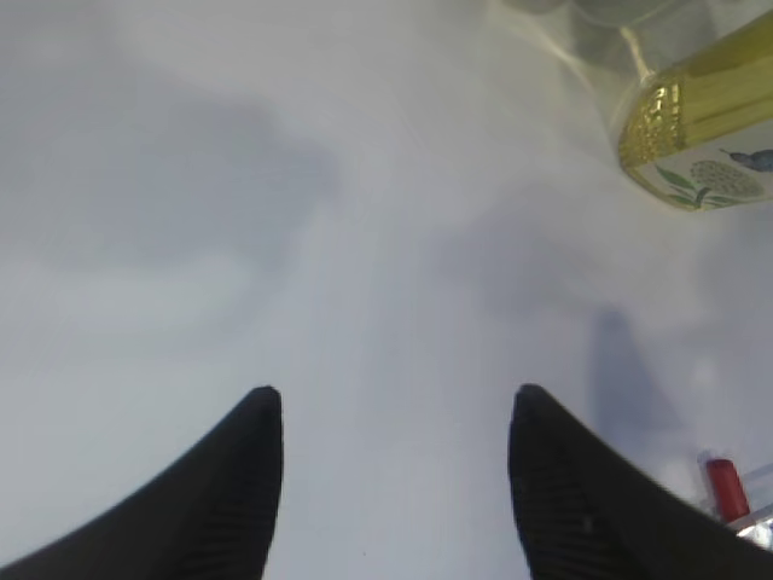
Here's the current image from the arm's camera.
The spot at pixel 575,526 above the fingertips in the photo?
no
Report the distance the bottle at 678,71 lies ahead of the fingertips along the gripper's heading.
~6.9 inches
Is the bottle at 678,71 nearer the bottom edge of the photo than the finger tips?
no
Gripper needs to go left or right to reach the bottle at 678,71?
right
